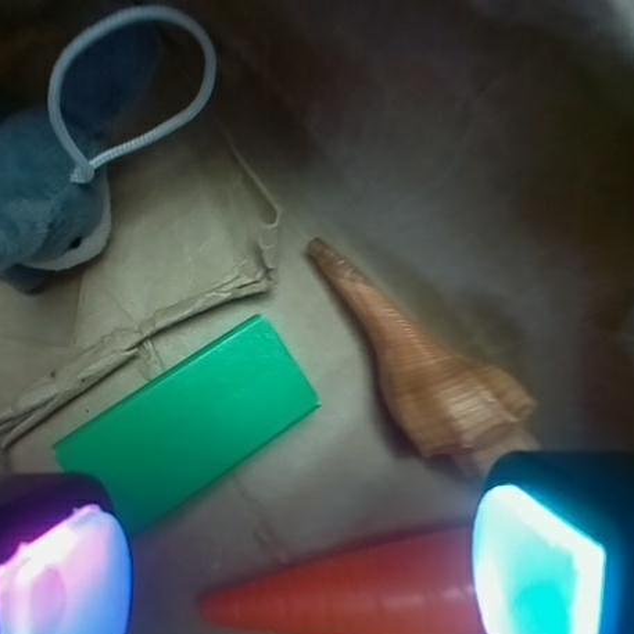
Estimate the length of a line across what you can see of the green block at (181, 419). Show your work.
Physical size ≈ 2.9 cm
Opposite edges: (155, 378), (219, 476)
Size in the image = √((219 - 155)² + (476 - 378)²) = 117 px
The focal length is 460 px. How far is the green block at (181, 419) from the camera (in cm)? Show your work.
Depth = focal length · physical size / size in the image = 460 · 2.9 / 117 = 11.4 cm
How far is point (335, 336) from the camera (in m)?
0.135
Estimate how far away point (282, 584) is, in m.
0.116
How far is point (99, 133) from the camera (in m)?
0.098
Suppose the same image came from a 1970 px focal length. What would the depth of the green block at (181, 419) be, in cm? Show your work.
Depth = focal length · physical size / size in the image = 1970 · 2.9 / 117 = 48.8 cm
